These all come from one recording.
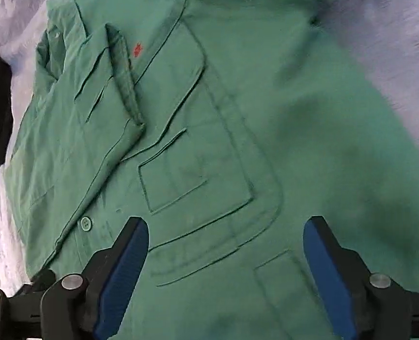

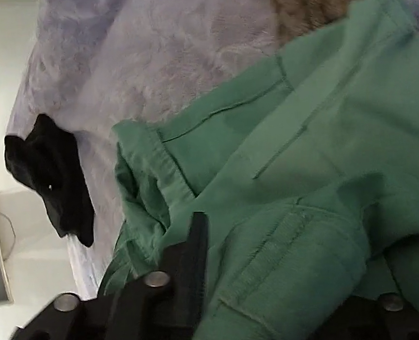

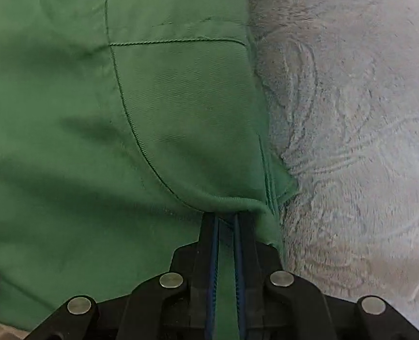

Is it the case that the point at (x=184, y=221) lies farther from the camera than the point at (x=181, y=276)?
Yes.
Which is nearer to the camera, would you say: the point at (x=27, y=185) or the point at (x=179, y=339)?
Closer: the point at (x=179, y=339)
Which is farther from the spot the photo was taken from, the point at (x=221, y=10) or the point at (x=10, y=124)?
The point at (x=10, y=124) is deeper.
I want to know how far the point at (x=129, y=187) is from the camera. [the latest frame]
Maybe 0.137 meters.
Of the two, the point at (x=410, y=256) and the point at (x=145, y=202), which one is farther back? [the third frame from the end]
The farther one is the point at (x=145, y=202).
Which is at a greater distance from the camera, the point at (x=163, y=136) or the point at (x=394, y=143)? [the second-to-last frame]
Farther: the point at (x=163, y=136)
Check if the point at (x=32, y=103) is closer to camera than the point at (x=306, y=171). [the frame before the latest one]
No.
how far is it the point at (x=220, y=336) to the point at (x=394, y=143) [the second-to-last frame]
Estimated: 0.088 meters.
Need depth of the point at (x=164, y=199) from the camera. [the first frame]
Its depth is about 0.198 meters.
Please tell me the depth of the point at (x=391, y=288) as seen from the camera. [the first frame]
The camera is 0.067 meters from the point at (x=391, y=288).
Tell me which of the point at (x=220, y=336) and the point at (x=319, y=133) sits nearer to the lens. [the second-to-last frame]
Should be the point at (x=220, y=336).
